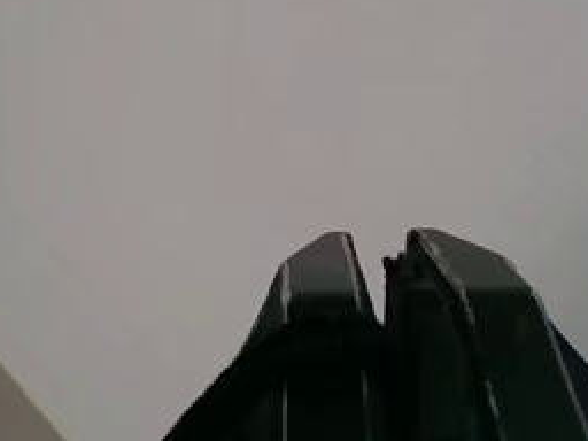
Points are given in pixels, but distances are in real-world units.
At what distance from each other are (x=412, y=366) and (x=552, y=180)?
0.675 m

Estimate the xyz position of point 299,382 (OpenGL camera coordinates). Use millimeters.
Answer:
(0, -13, -72)

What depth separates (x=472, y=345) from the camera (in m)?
0.070

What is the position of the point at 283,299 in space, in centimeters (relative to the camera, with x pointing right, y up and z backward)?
(-0.1, -0.7, -7.9)

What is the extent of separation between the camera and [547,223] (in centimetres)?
72.2

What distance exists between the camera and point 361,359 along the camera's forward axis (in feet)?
0.241

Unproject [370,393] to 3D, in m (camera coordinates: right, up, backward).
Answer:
(0.006, -0.013, -0.072)

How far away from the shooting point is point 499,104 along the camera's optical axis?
722mm

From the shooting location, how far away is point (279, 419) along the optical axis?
6.9cm

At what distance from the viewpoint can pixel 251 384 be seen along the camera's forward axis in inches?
2.82

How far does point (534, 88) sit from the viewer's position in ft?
2.347

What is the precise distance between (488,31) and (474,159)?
0.340 feet

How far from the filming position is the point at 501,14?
2.355ft

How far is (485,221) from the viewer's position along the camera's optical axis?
73.1 cm
